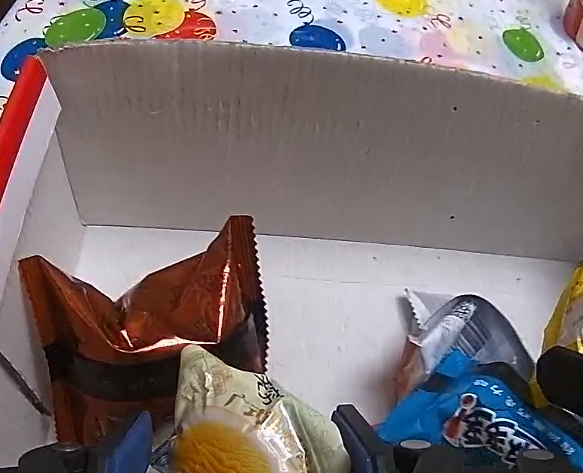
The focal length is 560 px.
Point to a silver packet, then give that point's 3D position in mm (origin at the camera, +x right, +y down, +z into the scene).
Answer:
(457, 322), at (67, 33, 218)

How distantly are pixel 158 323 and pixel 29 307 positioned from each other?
4.8 cm

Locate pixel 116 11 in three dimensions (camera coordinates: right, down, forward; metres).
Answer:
(-0.122, -0.165, 0.372)

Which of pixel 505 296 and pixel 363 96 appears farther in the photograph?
pixel 505 296

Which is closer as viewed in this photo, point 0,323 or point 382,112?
point 0,323

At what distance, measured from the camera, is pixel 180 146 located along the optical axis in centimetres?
22.4

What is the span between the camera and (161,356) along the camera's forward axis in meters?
0.174

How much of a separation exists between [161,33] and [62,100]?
18.1 centimetres

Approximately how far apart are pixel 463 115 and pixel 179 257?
0.467 ft

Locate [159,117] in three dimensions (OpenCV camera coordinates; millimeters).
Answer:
(-50, -47, 212)

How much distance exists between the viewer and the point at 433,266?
0.908 ft

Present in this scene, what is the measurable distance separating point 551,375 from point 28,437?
185 millimetres

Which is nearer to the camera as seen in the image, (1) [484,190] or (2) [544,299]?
(1) [484,190]

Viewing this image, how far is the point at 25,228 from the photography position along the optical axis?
7.08 inches

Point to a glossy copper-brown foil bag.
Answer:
[140,332]

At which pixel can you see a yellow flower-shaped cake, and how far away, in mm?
(254, 460), 121 mm

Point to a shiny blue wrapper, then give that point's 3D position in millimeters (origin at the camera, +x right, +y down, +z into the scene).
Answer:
(494, 423), at (67, 59, 168)

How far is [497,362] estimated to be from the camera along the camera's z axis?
0.193 metres

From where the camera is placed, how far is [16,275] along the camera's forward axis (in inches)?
6.77

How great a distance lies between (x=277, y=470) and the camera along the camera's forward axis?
0.392 feet

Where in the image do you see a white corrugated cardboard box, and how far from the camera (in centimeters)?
(321, 145), 22.6 centimeters

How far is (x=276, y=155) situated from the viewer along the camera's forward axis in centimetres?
23.0
